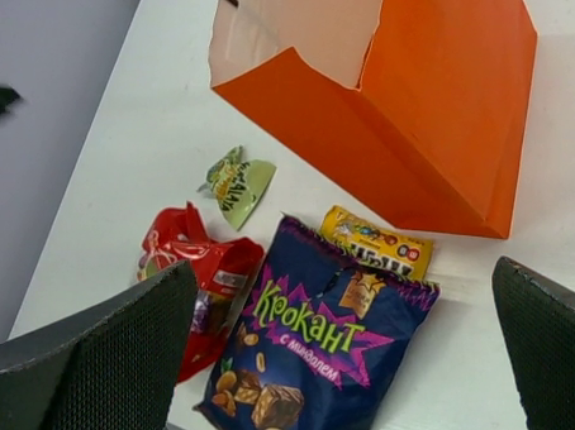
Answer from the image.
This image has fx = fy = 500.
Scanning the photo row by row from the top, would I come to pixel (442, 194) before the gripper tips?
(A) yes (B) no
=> A
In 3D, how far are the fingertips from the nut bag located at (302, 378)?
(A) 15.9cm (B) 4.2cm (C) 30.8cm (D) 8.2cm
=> C
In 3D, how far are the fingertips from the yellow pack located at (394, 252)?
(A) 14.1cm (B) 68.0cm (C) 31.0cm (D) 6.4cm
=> C
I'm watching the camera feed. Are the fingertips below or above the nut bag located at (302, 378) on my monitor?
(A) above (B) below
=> A
